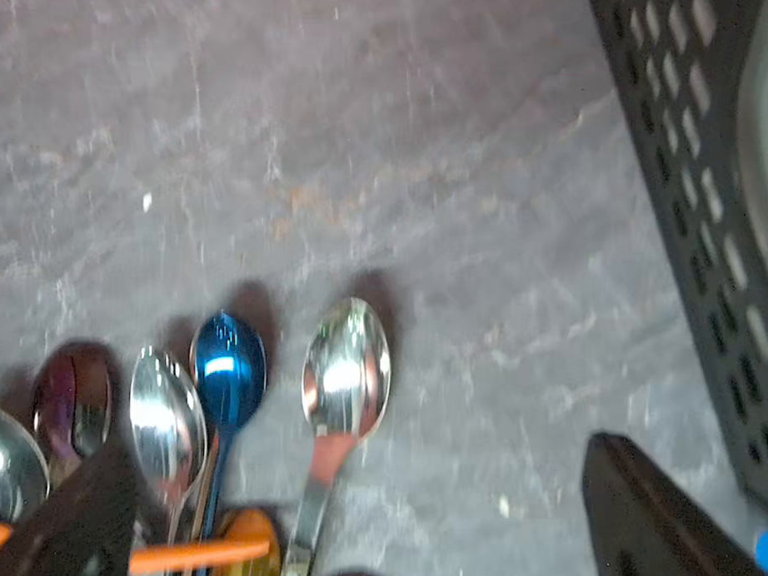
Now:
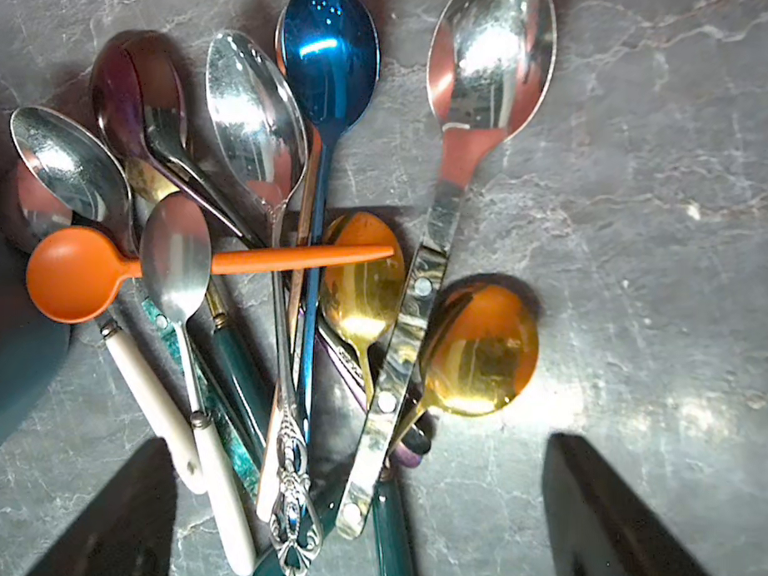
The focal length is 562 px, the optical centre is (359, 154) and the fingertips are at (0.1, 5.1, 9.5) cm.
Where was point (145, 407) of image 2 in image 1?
out of view
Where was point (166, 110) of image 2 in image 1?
[94, 409]
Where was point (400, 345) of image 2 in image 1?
out of view
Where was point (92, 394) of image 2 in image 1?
out of view
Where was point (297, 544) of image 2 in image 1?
out of view
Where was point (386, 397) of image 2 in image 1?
out of view
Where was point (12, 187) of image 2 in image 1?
out of view
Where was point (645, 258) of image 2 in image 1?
[474, 550]
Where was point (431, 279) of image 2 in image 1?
[299, 575]
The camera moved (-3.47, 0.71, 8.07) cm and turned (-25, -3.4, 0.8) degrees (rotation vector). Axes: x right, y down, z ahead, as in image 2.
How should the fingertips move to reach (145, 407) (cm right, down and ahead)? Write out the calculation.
In image 1: out of view, so can't triangulate
Estimated depth ≈ 26.6 cm
Right of the camera ≈ -10.2 cm
Down from the camera ≈ 11.2 cm
From the fingertips = (right, down, depth) - fingertips = (-10.2, 11.2, 26.6) - (0.1, 5.1, 9.5) = (-10.3, 6.1, 17.1) cm
Between the fingers? no
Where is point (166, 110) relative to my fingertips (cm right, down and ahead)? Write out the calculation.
In image 1: (94, 409)
Lens distortion: small, but non-square pixels can throw off triangulation
Estimated depth ≈ 23.6 cm
Right of the camera = (x - centre x) · depth / focal length = (166 - 359) · 23.6 / 562 = -8.1 cm
Down from the camera = (y - centre y) · depth / focal length = (110 - 154) · 23.6 / 562 = -1.8 cm
From the fingertips = (right, down, depth) - fingertips = (-8.1, -1.8, 23.6) - (0.1, 5.1, 9.5) = (-8.2, -6.9, 14.1) cm
Between the fingers? no
